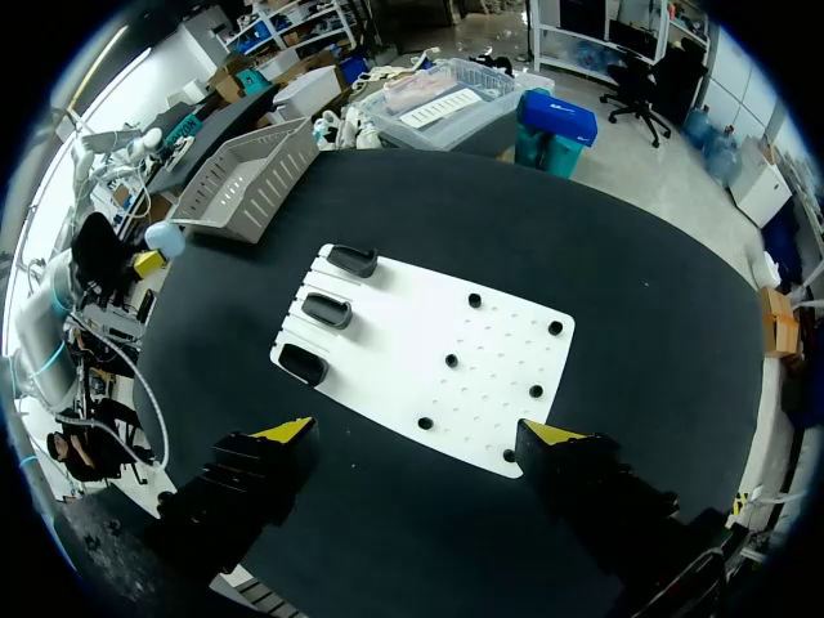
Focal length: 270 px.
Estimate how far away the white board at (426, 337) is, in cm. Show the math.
Actual size ≈ 15.8 cm
Opposite edges: (390, 428), (451, 277)
Apparent size = √((451 - 390)² + (428 - 277)²) = 163 px
Depth = focal length × actual size / apparent size = 270 × 15.8 / 163 = 26.2 cm
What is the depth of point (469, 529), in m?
0.20
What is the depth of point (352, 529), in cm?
22.0
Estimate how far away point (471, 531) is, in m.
0.20
